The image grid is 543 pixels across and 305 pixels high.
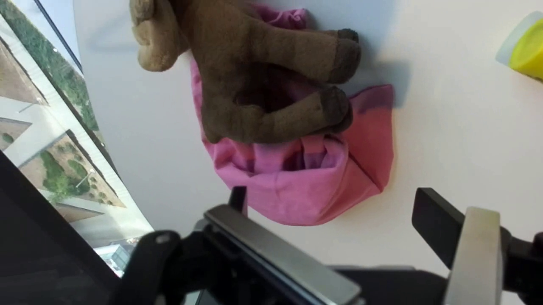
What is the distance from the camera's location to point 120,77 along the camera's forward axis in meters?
0.325

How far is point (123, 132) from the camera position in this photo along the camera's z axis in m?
0.371

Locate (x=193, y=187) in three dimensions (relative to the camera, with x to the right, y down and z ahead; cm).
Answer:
(-10.4, 4.4, 40.6)

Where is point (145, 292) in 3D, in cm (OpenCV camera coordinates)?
(-3.2, 3.5, 7.8)

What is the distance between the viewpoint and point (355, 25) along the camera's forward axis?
0.247 m

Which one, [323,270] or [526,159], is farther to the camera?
[526,159]

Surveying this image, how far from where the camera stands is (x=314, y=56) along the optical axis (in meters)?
0.210

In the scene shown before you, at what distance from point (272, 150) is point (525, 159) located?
0.232 m

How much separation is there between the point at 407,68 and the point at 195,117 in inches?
8.37

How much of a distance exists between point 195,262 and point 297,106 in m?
0.149

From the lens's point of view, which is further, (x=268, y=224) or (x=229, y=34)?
(x=268, y=224)

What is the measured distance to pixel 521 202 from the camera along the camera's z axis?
1.033ft

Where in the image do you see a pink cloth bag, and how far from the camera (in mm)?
[292, 192], 282 mm

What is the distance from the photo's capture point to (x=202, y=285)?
0.112 m

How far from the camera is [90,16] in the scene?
0.290 meters

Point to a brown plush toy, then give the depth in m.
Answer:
(237, 55), 0.212 m

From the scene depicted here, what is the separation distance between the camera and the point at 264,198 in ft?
0.980

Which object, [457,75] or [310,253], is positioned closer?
[457,75]

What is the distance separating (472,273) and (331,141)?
0.620 feet
